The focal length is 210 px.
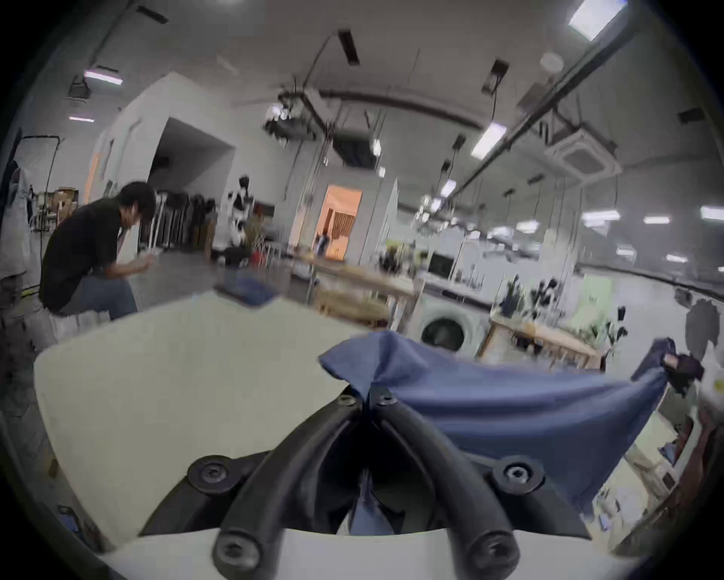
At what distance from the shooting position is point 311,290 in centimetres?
192.6

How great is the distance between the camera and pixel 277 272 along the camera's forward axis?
3.89 metres

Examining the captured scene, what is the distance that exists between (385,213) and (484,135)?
380.1 centimetres

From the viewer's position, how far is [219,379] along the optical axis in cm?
43.3

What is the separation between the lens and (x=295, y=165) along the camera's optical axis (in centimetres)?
543.9

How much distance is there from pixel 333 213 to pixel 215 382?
6.65 metres

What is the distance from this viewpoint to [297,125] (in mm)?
4179

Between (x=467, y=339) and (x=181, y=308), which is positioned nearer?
(x=181, y=308)

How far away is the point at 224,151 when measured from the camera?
3571 millimetres

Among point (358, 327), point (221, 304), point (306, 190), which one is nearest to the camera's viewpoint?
point (221, 304)

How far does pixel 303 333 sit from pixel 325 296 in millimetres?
1080

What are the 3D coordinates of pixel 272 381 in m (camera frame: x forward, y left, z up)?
(0.511, 0.240, -0.242)

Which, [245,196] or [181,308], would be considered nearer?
[181,308]

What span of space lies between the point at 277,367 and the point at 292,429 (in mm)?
223

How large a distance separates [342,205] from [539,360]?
6586 millimetres

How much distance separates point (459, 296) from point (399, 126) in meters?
7.39

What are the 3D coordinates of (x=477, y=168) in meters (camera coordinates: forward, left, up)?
(4.515, -2.999, 3.184)

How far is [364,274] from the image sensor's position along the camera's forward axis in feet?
5.53

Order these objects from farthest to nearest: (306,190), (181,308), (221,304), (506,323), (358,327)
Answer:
(306,190) > (506,323) > (358,327) > (221,304) > (181,308)

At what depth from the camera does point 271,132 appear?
458.9 cm

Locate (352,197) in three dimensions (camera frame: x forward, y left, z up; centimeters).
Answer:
(633.5, 31.0, 291.0)

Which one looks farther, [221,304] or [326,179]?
[326,179]

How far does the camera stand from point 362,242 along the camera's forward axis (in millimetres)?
6423
